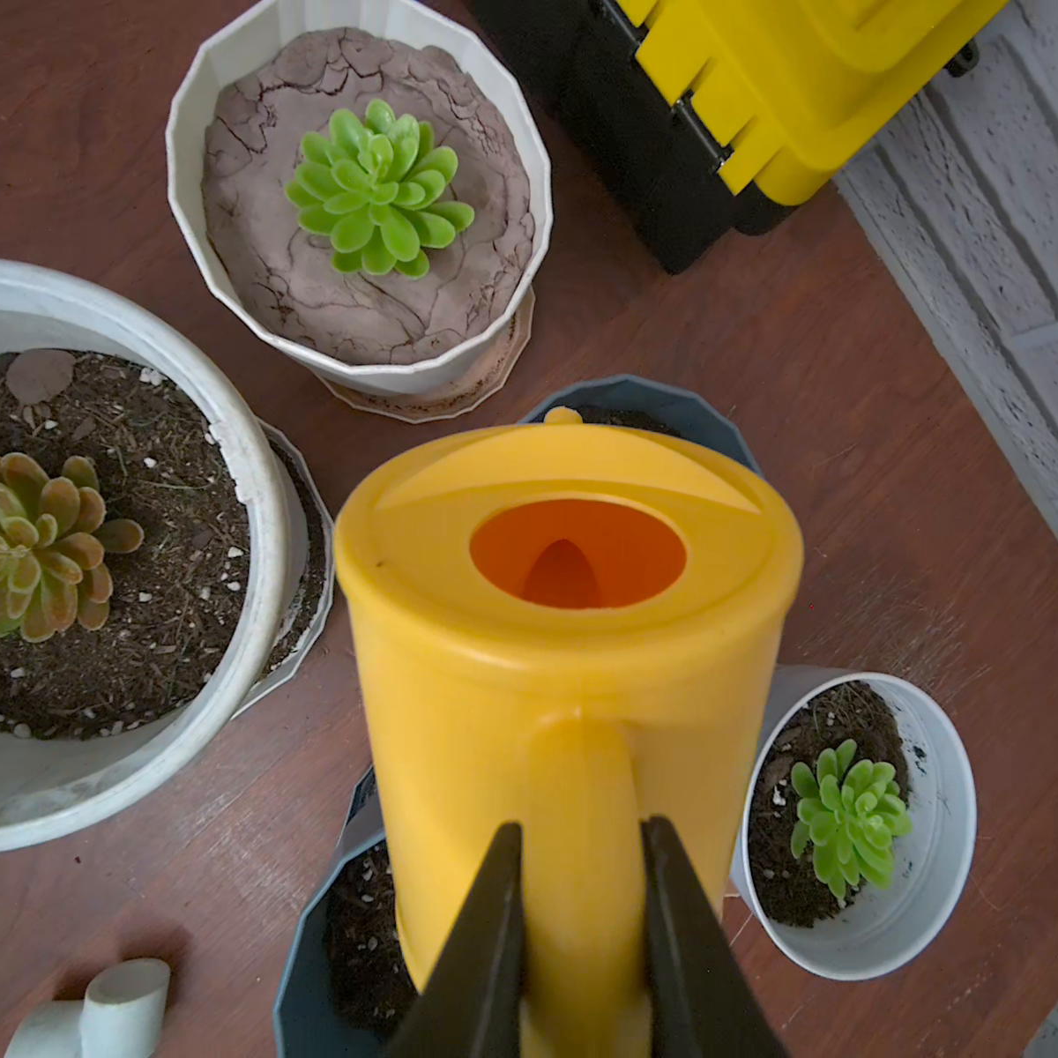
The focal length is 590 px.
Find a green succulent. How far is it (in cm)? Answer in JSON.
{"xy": [372, 174], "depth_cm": 22.1}
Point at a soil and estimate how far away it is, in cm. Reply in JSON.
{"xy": [84, 685], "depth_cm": 22.7}
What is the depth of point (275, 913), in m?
0.330
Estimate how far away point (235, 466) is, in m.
0.196
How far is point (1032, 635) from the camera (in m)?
0.460
